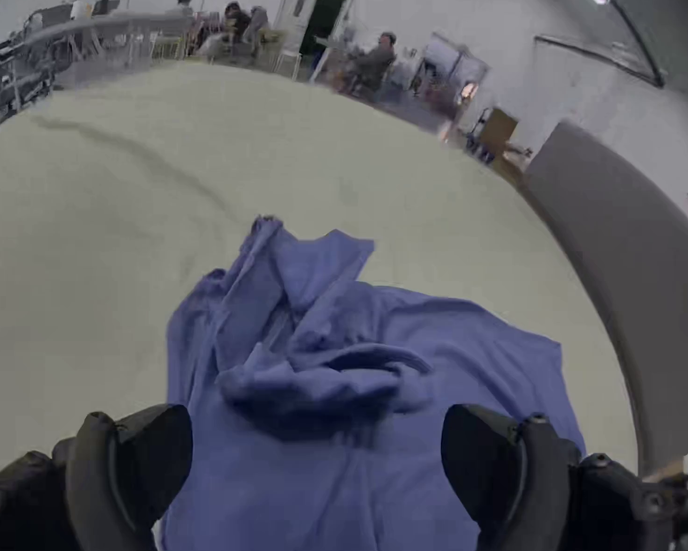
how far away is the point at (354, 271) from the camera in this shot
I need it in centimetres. Approximately 29 cm.
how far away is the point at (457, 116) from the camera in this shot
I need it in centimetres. Approximately 590 cm.
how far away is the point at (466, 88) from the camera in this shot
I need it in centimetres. Approximately 528 cm.
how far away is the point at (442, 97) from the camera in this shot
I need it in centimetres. Approximately 558 cm.
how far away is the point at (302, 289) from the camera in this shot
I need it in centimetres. Approximately 25 cm.
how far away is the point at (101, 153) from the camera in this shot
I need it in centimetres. Approximately 26 cm.
